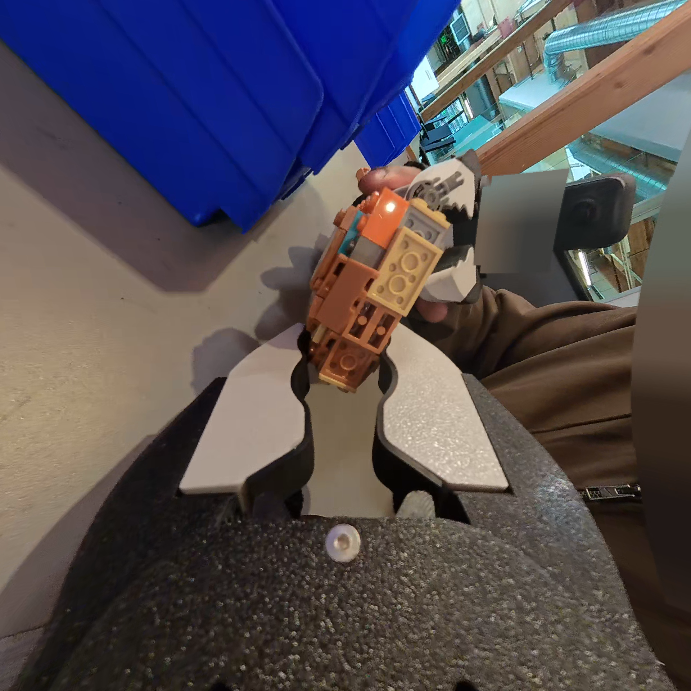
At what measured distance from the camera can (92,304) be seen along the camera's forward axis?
11.3cm

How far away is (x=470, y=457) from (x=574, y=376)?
13.32 inches

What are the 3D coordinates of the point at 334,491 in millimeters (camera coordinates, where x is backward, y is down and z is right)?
(-176, 89, -7)

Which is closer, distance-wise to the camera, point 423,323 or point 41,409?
point 41,409

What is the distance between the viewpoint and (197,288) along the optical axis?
152mm

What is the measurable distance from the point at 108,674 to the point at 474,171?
0.243 m

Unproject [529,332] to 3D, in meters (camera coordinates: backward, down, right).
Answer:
(-0.397, -0.018, 0.253)

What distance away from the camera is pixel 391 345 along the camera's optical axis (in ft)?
0.352

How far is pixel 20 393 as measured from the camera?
9.0 centimetres

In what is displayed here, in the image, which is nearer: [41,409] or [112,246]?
[41,409]

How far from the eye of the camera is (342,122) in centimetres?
11.3

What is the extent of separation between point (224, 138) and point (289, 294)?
102 millimetres

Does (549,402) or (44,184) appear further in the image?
(549,402)

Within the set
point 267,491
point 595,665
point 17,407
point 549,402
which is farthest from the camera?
point 549,402

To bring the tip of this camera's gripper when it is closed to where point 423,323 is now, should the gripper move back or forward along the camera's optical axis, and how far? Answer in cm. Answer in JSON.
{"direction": "forward", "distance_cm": 20.8}

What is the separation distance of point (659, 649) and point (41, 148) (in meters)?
0.436

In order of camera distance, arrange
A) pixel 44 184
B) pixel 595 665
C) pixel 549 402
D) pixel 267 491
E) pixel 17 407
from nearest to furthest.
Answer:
pixel 595 665 < pixel 267 491 < pixel 17 407 < pixel 44 184 < pixel 549 402

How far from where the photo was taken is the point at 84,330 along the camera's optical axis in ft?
0.355

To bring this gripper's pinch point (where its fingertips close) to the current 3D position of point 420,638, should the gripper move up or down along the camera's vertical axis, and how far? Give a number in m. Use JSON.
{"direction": "down", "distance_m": 0.050}

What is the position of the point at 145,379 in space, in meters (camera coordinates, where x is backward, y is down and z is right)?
(-0.118, 0.014, -0.082)

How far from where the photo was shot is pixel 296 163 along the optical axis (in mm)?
143

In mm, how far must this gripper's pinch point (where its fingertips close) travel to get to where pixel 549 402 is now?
295

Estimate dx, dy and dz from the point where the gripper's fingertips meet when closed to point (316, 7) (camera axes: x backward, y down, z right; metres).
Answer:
(0.052, -0.099, -0.009)

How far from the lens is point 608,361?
315 mm

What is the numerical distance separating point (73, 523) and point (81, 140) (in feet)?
0.520

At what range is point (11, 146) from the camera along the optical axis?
11.1cm

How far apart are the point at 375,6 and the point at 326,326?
0.327 ft
